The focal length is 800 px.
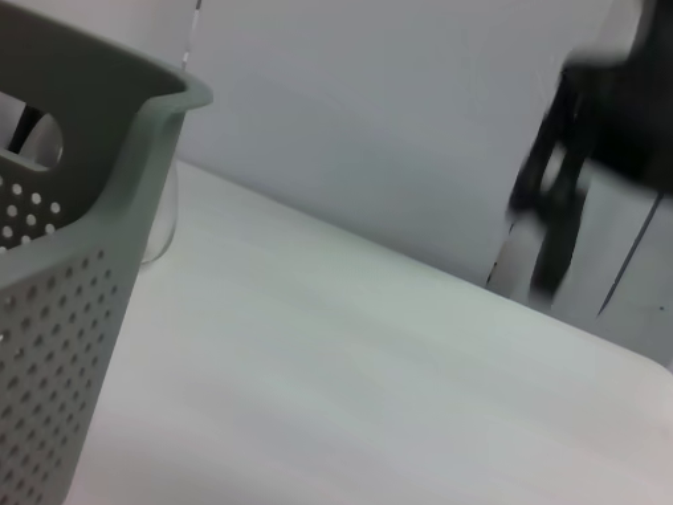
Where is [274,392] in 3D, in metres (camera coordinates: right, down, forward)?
(-0.038, 0.087, 0.495)

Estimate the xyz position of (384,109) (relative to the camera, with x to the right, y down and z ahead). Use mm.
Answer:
(50, -150, 851)

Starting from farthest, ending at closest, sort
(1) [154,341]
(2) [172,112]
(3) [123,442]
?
(1) [154,341], (3) [123,442], (2) [172,112]

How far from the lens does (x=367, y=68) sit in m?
0.84

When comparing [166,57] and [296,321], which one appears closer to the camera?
[296,321]

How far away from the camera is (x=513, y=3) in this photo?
31.67 inches

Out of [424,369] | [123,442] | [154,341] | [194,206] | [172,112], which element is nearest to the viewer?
[172,112]

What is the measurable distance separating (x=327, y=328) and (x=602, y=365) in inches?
10.98

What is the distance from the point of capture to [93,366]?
0.30 meters

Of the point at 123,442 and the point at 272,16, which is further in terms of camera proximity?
the point at 272,16

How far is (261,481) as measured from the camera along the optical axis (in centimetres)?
40.9

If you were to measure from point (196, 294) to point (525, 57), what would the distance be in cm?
43.0

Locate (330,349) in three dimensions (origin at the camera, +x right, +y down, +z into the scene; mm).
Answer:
(-4, 70, 579)

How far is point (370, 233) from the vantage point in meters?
0.89

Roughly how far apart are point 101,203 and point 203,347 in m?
0.28

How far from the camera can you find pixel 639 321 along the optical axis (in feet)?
5.33

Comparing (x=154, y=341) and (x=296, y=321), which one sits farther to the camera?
(x=296, y=321)

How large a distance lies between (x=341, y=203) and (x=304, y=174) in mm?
52

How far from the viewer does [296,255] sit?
73.9cm

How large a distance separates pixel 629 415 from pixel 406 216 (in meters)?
0.32

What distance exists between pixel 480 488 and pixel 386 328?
7.78 inches

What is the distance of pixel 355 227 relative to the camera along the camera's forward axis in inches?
34.88

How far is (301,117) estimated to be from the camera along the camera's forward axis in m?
0.87
